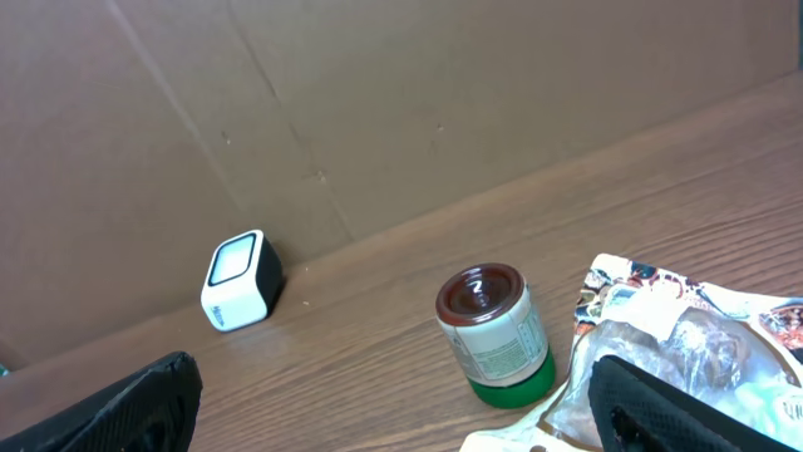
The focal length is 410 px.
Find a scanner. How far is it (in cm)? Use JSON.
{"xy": [241, 279], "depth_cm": 54.1}
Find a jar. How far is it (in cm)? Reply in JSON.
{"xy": [494, 332], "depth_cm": 25.0}
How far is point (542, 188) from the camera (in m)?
0.537
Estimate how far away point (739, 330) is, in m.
0.232
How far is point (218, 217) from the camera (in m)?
0.654
